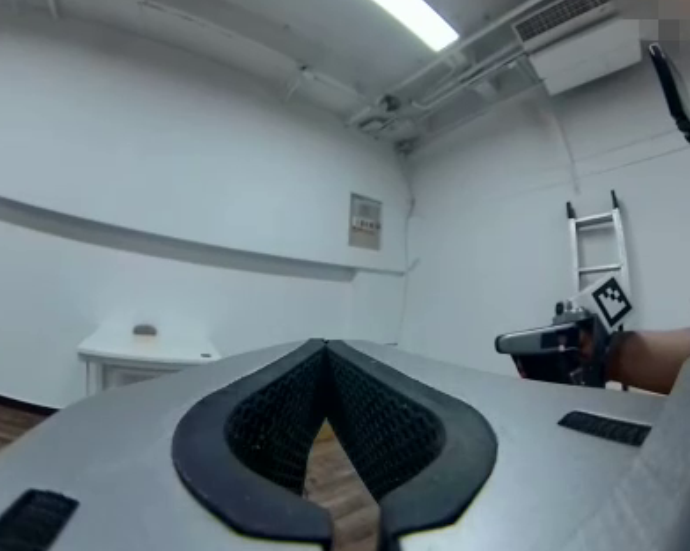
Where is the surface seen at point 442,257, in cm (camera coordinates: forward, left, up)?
(294.3, -109.7, 17.3)

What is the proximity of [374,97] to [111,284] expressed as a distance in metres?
2.96

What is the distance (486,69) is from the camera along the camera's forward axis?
6.213 feet

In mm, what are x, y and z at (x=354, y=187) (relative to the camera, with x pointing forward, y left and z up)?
(2817, -118, 963)

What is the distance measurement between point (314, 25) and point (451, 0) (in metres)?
1.24

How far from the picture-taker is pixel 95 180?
1.36 meters

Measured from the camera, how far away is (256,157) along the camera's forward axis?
212.7 cm

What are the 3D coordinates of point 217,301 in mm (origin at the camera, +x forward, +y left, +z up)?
(2131, 1064, -255)

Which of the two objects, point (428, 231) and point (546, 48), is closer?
point (546, 48)

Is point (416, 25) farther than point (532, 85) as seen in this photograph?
No

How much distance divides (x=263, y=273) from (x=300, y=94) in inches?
75.38

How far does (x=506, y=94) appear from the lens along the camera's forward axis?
2195mm

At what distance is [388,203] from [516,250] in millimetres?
1516

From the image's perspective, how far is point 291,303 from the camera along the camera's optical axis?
2.55m

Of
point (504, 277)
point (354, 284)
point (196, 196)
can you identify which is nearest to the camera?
point (196, 196)

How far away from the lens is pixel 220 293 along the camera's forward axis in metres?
2.15

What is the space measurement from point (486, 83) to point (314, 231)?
2.38m

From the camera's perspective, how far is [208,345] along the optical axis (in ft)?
6.11

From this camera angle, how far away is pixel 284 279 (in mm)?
2508

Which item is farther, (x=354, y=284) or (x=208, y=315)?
(x=354, y=284)

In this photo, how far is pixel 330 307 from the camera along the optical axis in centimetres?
281.1

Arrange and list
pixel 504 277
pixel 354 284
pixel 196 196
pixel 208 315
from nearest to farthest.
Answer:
pixel 196 196 → pixel 208 315 → pixel 504 277 → pixel 354 284

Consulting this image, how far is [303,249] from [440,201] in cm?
172.8
